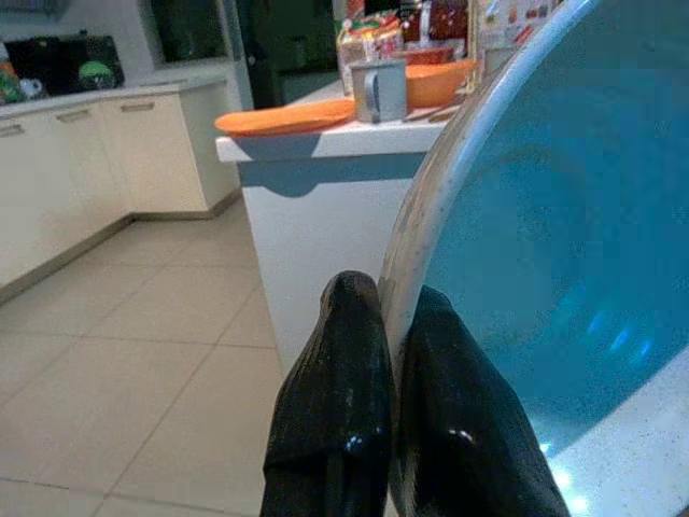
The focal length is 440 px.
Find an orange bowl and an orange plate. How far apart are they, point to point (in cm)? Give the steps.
Orange bowl: pixel (432, 83), depth ≈ 66.8 cm
Orange plate: pixel (269, 126), depth ≈ 57.7 cm
Gap across the image ≈ 24.9 cm
Depth gap = 66.8 - 57.7 = 9.1 cm
Total distance = √(gap across the image² + depth gap²) = √(24.9² + 9.1²) = 26.5 cm
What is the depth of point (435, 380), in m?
0.063
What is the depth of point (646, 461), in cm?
13.9
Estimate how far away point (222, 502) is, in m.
0.917
